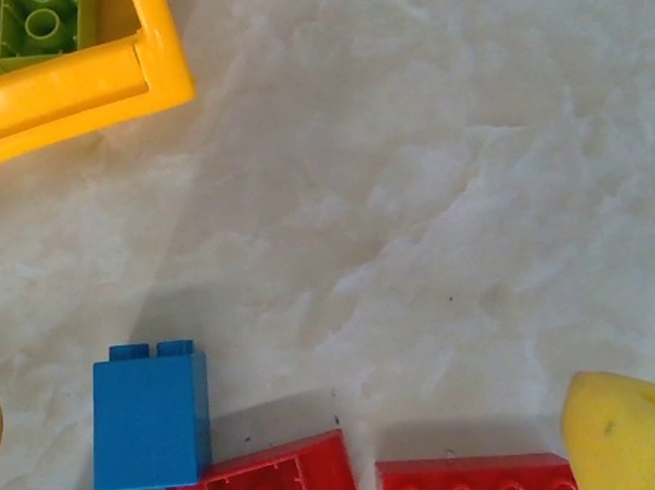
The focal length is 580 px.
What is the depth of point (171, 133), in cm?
23.4
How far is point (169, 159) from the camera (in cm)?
23.2
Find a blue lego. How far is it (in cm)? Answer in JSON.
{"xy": [150, 398], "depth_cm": 17.9}
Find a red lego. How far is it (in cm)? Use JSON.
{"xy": [289, 486], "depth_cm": 18.2}
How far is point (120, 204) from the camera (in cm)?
22.7
